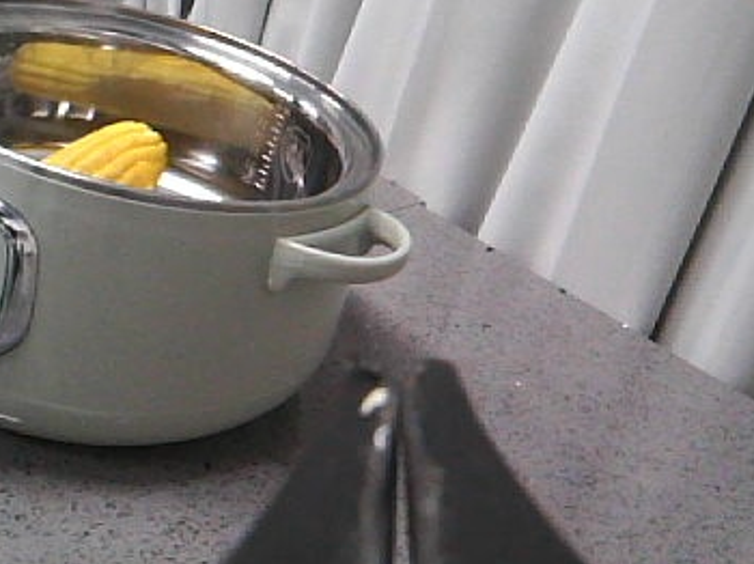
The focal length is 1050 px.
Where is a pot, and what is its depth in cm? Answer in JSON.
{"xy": [63, 304], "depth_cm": 40.8}
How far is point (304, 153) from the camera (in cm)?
57.0
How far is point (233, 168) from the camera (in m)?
0.60
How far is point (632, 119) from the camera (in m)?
0.73
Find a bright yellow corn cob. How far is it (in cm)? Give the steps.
Position in the image: (164, 89)
Endpoints: (17, 50), (271, 120)
Apparent size = sqrt((271 - 17)^2 + (120 - 50)^2) = 263 px
True size: about 13.8 cm
Depth = focal length * true size / apparent size = 1050 * 13.8 / 263 = 55.1 cm
